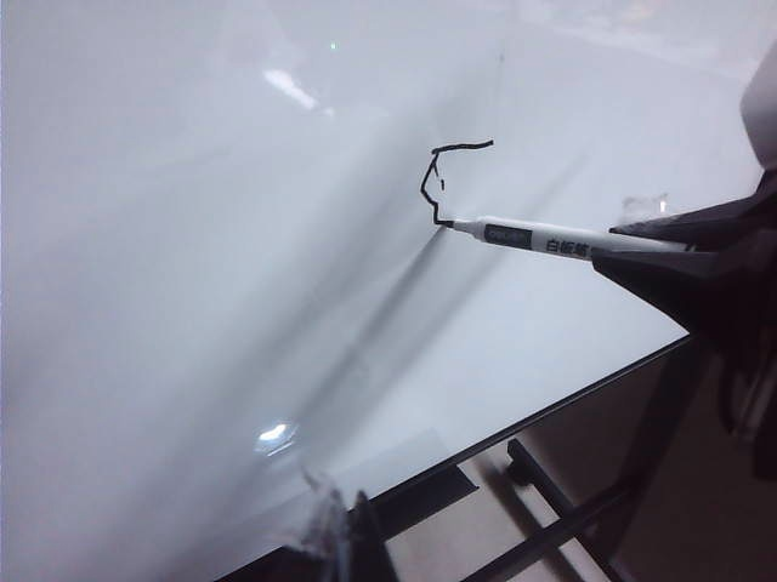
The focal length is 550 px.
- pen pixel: <546, 238>
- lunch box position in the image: no lunch box in view
